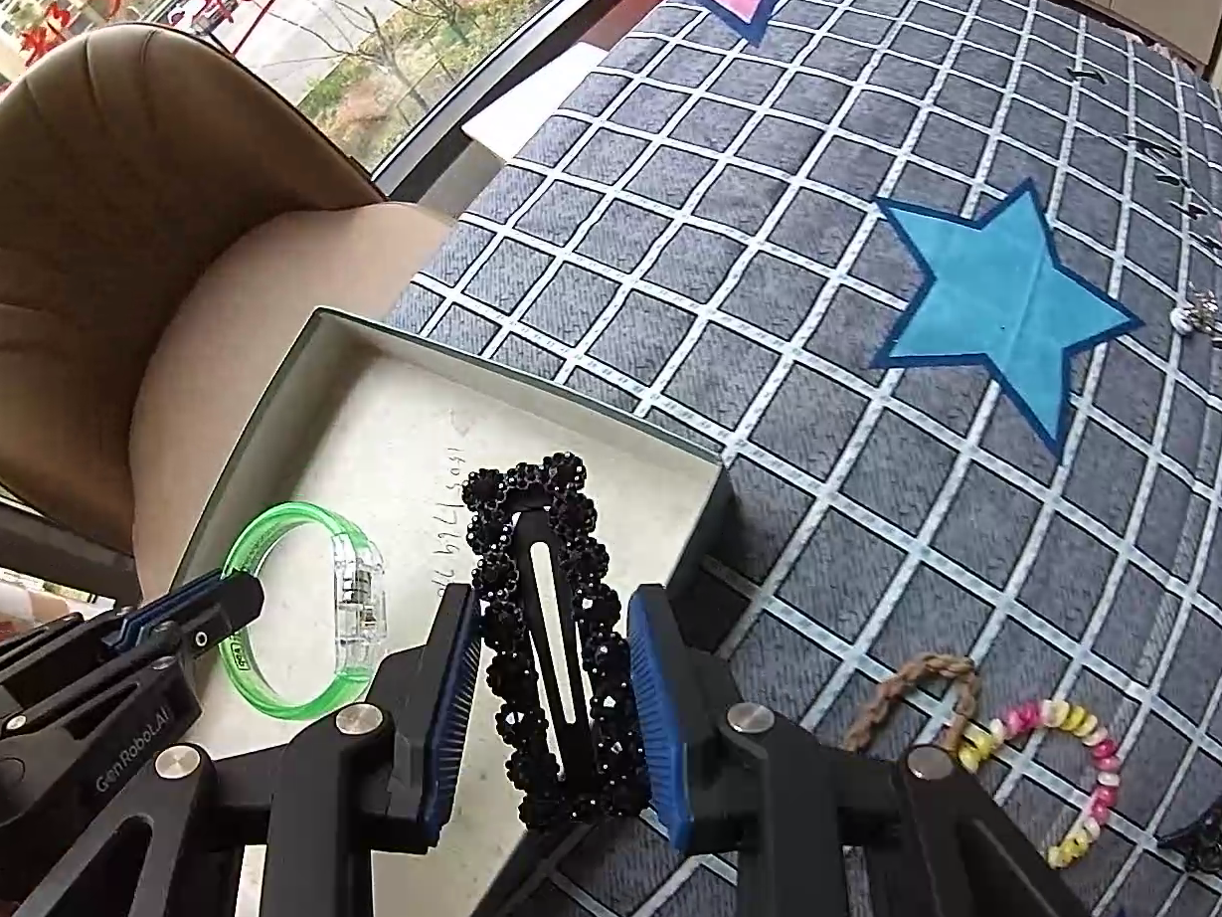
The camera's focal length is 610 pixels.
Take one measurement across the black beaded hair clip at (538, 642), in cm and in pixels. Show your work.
Physical size ≈ 2.5 cm
Opposite edges: (492, 650), (615, 630)
Apparent size = sqrt((615 - 492)^2 + (650 - 630)^2) = 125 px
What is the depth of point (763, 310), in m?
0.236
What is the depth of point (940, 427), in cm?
19.3
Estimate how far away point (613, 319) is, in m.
0.261
